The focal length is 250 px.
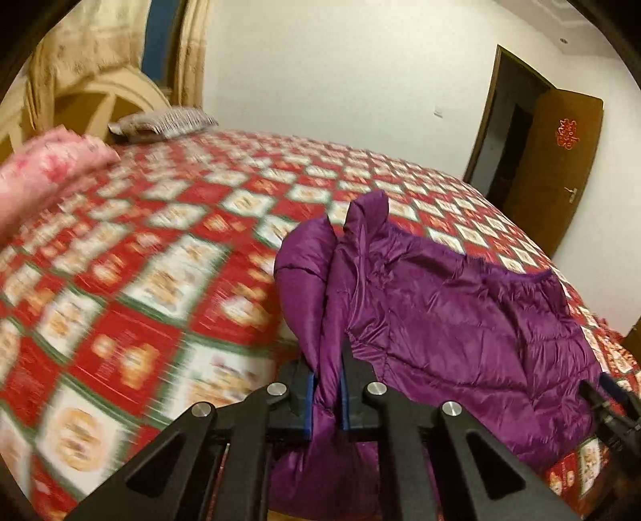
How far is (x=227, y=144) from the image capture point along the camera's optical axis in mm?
831

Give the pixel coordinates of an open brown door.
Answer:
(556, 160)

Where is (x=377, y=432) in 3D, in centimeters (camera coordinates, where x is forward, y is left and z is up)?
(6.3, -1.7, -4.7)

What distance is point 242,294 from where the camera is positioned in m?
0.244

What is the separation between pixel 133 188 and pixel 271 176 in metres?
0.335

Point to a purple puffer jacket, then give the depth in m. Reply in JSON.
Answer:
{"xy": [461, 320], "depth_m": 0.189}

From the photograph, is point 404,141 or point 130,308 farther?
point 404,141

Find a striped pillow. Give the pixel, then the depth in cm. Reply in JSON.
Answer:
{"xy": [160, 122], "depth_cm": 78.9}

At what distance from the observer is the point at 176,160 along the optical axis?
0.586 metres

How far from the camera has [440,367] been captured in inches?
6.10

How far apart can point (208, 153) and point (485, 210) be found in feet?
3.193

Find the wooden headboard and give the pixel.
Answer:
(99, 100)

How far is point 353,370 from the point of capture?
0.085 m

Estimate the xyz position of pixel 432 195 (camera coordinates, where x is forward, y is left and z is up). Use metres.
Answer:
(0.695, -0.345, 0.254)

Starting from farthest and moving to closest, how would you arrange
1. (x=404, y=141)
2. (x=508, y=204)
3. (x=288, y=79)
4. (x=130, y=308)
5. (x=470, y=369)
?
1. (x=508, y=204)
2. (x=404, y=141)
3. (x=288, y=79)
4. (x=130, y=308)
5. (x=470, y=369)

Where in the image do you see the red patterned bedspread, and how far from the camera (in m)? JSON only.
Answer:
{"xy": [160, 281], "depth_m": 0.226}

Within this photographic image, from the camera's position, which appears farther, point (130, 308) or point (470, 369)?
point (130, 308)

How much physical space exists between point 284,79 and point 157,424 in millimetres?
2233

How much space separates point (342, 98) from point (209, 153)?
5.001 ft

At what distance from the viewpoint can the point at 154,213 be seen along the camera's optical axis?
338 millimetres

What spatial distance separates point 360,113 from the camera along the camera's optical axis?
1.717m

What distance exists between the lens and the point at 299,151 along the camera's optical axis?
835mm
